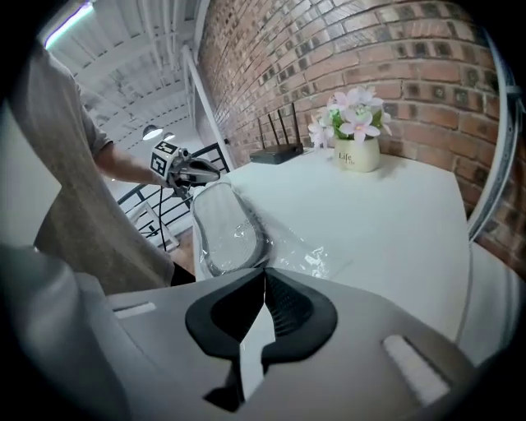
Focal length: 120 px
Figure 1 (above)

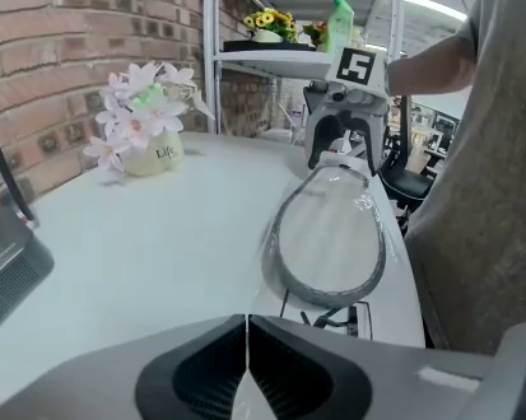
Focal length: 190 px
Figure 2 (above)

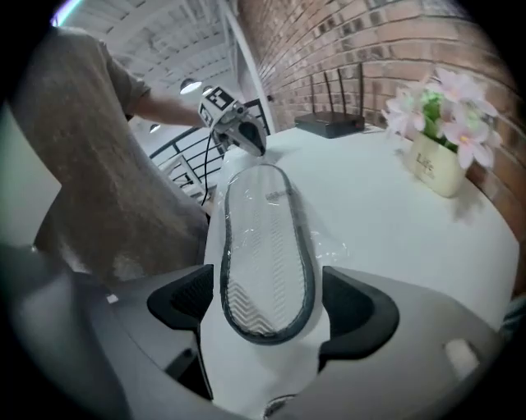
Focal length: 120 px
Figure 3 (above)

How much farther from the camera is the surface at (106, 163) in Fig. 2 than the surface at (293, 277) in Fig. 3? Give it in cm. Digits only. 12
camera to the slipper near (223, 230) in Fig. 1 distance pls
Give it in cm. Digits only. 24
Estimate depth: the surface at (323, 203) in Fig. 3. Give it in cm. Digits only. 18
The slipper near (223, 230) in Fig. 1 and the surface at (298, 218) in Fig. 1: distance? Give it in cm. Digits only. 15
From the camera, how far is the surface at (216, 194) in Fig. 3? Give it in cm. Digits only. 30
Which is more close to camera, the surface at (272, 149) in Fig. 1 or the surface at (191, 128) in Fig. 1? surface at (272, 149) in Fig. 1
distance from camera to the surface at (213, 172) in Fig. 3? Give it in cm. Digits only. 194
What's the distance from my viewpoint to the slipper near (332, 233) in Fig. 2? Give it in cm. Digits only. 23
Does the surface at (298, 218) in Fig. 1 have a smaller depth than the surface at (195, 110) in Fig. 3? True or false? True.
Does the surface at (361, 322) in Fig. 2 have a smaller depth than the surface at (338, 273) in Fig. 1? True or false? False.
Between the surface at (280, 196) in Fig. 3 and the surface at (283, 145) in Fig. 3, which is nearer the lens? surface at (280, 196) in Fig. 3
